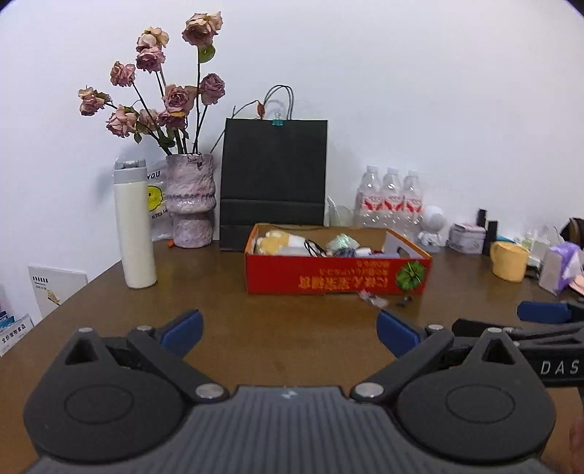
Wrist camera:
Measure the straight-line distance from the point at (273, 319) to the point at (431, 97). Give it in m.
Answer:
The direct distance between the point at (273, 319) and the point at (431, 97) works out to 0.772 m.
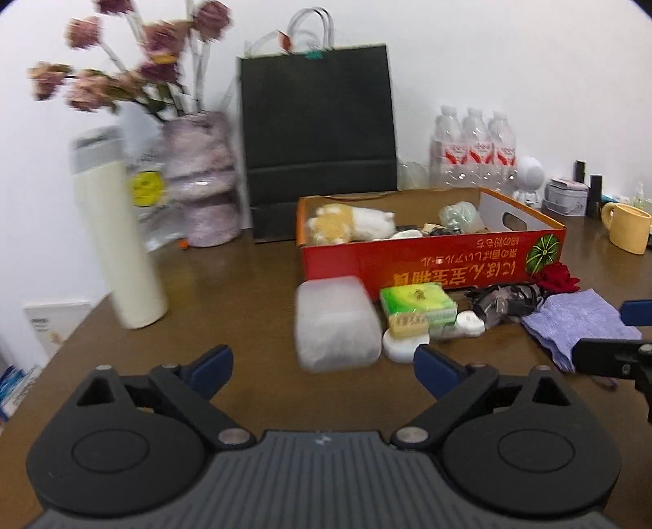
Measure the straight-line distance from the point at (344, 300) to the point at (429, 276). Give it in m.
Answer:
The direct distance between the point at (344, 300) and the point at (429, 276) works out to 0.109 m.
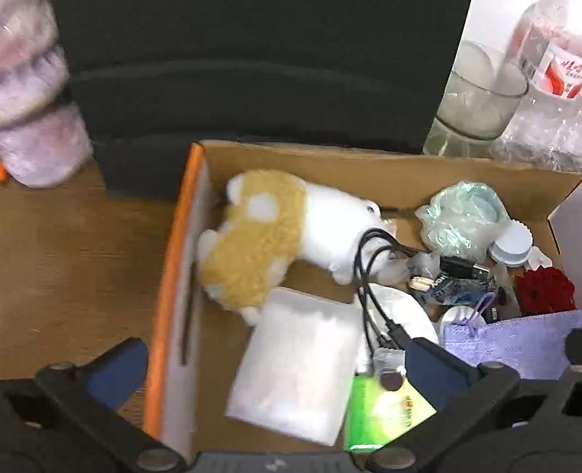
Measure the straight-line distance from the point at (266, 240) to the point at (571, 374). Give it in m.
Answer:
The direct distance between the point at (266, 240) and the point at (571, 374) works out to 0.200 m.
